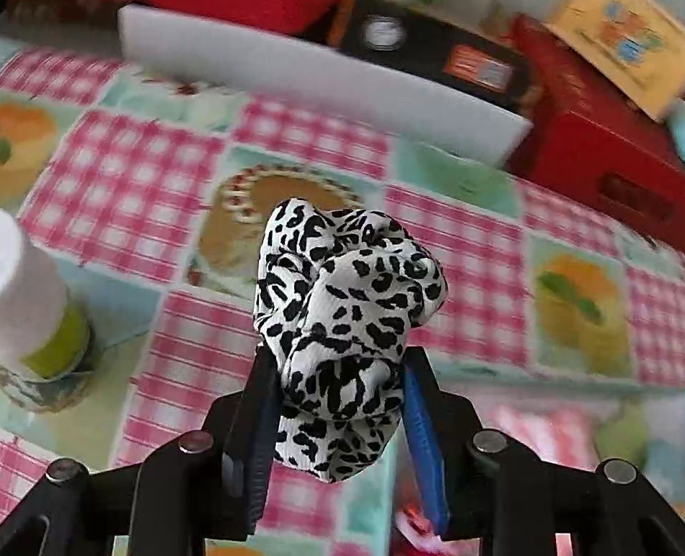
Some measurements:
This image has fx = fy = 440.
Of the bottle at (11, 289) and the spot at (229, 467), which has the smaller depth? spot at (229, 467)
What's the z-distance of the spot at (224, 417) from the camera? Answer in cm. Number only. 8.7
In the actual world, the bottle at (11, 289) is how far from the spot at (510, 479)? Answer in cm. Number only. 17.1
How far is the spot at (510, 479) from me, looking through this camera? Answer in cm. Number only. 6.5
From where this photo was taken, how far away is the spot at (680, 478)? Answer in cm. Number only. 24.7
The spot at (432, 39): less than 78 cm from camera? Yes.
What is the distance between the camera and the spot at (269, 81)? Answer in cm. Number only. 37.0
